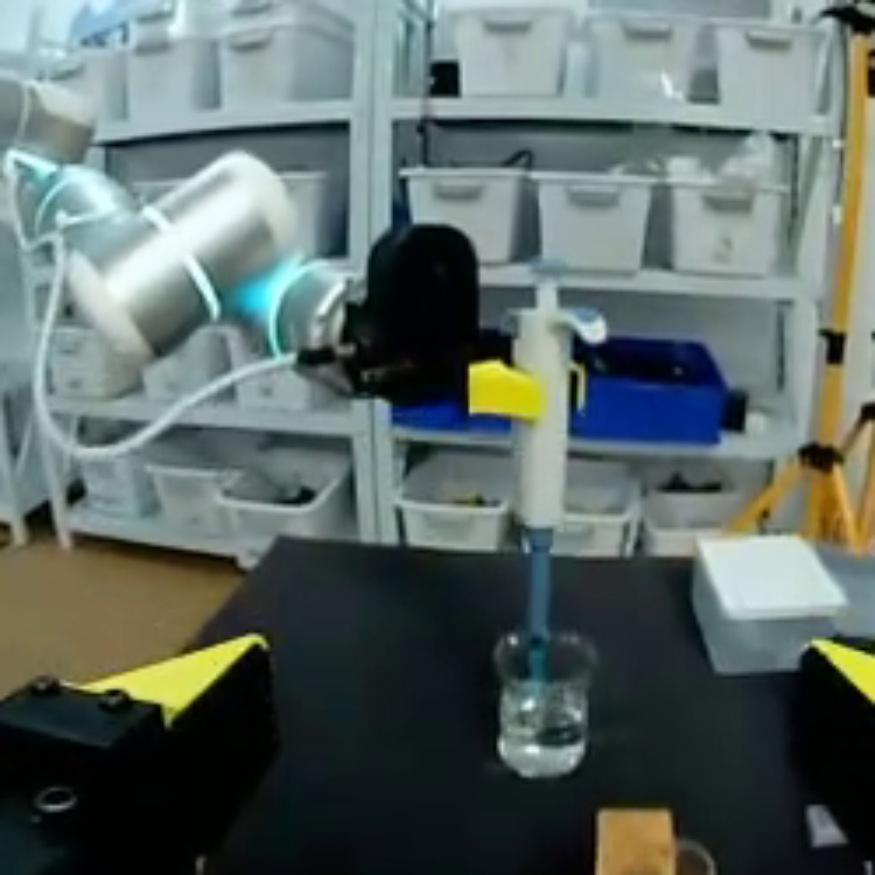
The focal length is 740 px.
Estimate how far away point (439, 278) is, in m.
0.432
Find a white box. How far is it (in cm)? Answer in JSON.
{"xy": [589, 211], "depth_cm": 168.7}
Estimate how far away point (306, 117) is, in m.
1.760
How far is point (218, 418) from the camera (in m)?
1.983
